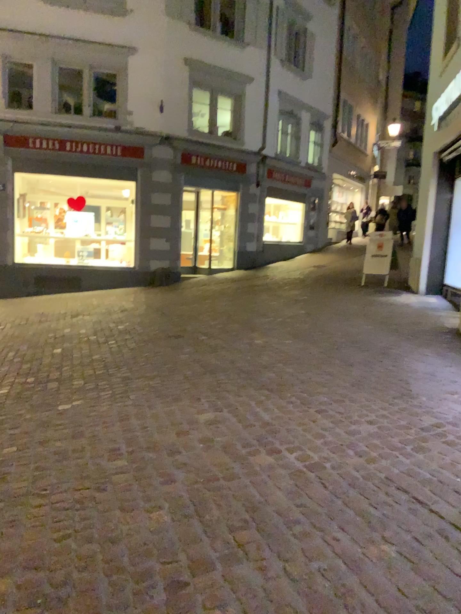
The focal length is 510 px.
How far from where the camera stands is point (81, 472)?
2818mm

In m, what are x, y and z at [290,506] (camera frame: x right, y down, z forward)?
(0.28, 0.94, 2.31)

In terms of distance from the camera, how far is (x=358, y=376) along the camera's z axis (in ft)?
13.9

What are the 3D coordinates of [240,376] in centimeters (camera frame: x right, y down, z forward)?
(9, 66, 439)

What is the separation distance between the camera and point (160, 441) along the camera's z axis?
10.3 ft

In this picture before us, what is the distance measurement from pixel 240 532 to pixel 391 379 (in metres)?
2.39

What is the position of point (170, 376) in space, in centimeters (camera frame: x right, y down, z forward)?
(-52, 68, 450)

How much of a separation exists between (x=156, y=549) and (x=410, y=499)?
1150mm

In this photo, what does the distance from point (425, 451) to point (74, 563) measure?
6.12 ft

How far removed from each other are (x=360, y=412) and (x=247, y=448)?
0.90m

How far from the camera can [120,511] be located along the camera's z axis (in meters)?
2.39

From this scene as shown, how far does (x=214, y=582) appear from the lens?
72.6 inches

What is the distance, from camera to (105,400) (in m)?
3.99

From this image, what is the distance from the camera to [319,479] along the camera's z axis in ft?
8.31

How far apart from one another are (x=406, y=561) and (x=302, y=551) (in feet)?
1.25

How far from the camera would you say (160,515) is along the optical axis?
2.32m

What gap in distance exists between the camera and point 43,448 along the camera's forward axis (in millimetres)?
3182
